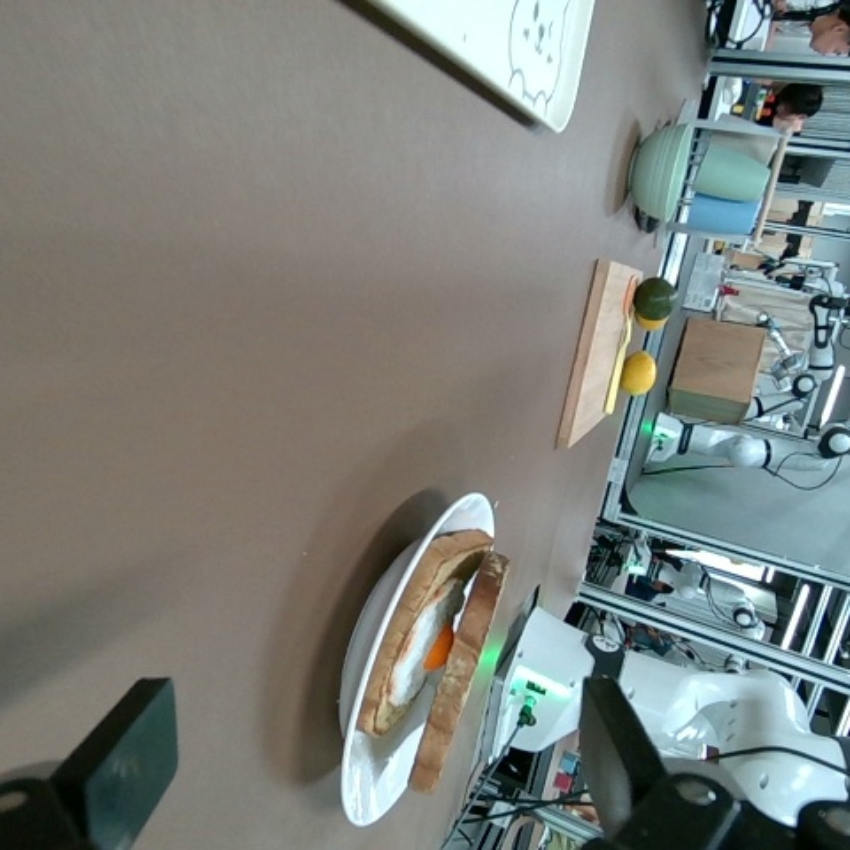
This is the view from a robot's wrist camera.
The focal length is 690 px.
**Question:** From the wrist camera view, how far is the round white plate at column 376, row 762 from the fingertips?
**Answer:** roughly 333 mm

